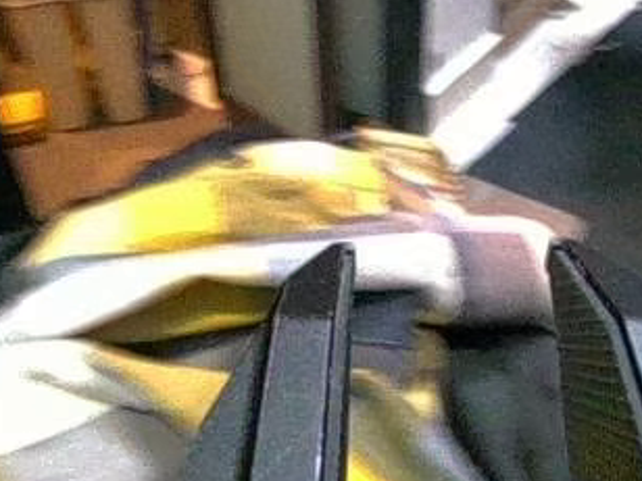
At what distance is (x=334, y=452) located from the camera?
76 millimetres

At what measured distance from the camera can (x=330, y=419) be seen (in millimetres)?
79

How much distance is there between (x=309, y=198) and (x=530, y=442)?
126 mm

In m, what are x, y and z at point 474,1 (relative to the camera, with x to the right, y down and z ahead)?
(0.227, -0.356, 1.225)

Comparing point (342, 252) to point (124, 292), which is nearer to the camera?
point (342, 252)

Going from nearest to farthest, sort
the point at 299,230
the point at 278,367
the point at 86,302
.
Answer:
the point at 278,367
the point at 86,302
the point at 299,230

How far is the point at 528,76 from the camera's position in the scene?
4.544ft

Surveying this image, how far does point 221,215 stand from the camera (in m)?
0.327

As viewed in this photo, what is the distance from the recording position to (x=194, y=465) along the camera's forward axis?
78mm

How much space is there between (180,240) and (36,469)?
0.305 feet

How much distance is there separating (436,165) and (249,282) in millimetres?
150

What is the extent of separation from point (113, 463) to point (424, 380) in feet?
0.349

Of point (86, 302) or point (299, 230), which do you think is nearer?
point (86, 302)

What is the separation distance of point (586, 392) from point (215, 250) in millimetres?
202

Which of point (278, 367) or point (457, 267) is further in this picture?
point (457, 267)

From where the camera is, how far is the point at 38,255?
30.6 cm

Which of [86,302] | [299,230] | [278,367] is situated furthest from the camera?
[299,230]

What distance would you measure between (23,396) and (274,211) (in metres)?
0.116

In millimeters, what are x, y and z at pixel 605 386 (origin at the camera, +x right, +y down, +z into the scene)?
(30, 15, 88)

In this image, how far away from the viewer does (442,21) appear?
1.180 metres

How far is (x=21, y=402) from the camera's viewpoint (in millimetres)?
263

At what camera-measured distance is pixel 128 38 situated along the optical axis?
1301 millimetres

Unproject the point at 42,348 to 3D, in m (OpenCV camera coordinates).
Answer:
(-0.085, 0.032, 0.268)
